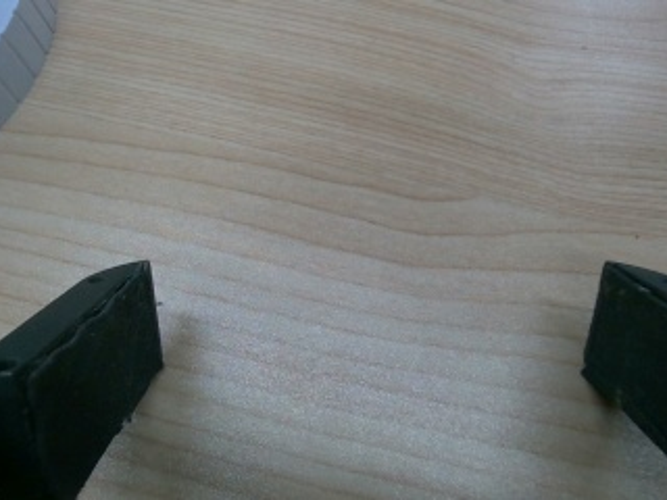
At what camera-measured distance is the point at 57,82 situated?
0.133 metres

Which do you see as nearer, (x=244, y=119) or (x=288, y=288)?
(x=288, y=288)

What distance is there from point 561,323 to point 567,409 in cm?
1.8

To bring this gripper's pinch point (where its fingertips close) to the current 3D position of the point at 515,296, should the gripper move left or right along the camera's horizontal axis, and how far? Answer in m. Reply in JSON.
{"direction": "right", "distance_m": 0.033}

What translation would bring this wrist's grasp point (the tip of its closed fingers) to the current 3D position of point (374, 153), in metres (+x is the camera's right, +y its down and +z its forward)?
(0.002, -0.034, 0.009)

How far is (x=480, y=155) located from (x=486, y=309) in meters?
0.044

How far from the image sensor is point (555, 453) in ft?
0.288

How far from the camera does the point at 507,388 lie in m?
0.093

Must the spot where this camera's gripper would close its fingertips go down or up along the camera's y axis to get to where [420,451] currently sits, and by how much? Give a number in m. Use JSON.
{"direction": "down", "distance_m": 0.031}

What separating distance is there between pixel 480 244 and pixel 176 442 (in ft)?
0.261

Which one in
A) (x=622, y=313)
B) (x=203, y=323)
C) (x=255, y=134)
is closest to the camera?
(x=622, y=313)

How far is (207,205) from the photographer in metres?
0.113

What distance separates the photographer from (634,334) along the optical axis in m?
0.074

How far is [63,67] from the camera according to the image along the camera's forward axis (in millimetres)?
136

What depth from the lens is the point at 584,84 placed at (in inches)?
5.23

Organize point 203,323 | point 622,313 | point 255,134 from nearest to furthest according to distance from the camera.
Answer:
point 622,313 → point 203,323 → point 255,134

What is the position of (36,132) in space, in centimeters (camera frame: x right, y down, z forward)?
(-8.2, -3.3, 12.4)

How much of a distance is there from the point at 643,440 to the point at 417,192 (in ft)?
0.232

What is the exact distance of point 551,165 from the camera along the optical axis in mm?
120

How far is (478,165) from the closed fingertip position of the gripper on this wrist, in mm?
43

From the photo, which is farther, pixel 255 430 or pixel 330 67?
pixel 330 67

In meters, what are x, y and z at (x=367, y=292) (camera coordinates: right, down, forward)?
(0.008, 0.010, 0.103)

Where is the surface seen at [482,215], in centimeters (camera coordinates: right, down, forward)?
(3.7, -0.9, 11.2)

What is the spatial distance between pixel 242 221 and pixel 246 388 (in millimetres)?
40

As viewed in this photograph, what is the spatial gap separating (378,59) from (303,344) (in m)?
0.090

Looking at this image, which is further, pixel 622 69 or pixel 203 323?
pixel 622 69

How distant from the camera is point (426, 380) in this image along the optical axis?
0.094 metres
